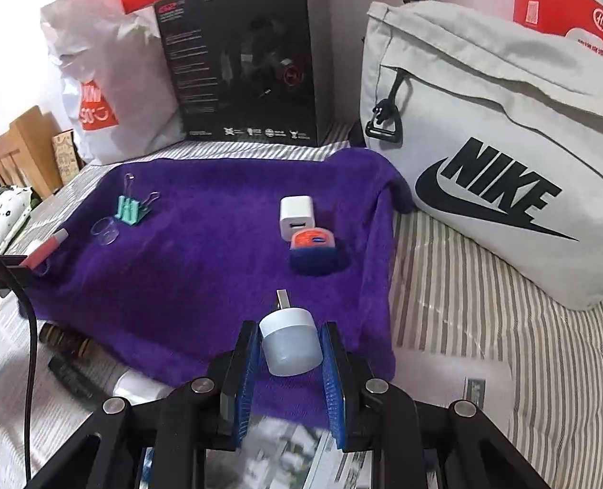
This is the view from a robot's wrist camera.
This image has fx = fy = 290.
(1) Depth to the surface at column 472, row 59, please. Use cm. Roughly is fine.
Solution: The depth is 17 cm.
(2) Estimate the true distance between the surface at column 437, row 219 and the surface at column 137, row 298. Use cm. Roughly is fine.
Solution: Roughly 27 cm in a straight line.
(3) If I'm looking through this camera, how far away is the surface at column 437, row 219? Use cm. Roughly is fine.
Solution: About 25 cm from the camera.
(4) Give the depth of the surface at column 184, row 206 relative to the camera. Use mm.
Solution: That's 294 mm.
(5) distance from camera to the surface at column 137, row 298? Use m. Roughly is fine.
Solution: It's roughly 0.21 m from the lens.
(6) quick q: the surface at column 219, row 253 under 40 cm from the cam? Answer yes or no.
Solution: yes
